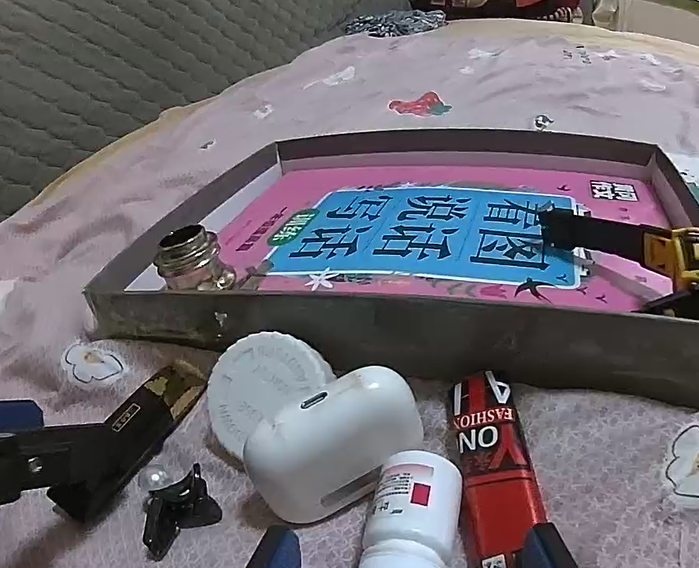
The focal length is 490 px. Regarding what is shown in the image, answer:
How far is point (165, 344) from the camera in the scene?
0.23m

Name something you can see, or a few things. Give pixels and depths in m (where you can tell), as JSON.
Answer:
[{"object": "red box", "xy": [499, 481], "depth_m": 0.131}, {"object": "small black clip", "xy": [180, 501], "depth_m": 0.147}, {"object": "grey quilted headboard", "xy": [66, 57]}, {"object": "white pill bottle", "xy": [408, 529], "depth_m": 0.118}, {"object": "white case", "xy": [334, 450], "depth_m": 0.138}]

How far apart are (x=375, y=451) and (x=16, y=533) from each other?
0.16 metres

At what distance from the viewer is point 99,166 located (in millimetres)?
584

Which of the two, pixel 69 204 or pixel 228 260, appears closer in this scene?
pixel 228 260

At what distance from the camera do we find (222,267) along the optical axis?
0.25m

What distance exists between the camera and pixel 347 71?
73.2cm

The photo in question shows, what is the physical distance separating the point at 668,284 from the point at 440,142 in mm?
210

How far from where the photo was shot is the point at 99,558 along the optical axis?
134mm

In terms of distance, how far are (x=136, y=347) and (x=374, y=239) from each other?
13.8cm

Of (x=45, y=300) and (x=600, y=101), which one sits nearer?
(x=45, y=300)

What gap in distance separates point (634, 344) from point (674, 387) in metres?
0.03

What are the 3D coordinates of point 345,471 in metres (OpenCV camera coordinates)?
(-0.002, 0.058, 0.142)

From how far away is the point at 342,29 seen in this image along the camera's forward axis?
1.33 meters

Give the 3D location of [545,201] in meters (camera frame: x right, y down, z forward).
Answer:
(0.120, -0.057, 0.286)

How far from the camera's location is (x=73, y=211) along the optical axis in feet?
1.52

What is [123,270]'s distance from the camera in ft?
0.86

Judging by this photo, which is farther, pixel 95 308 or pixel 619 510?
pixel 95 308
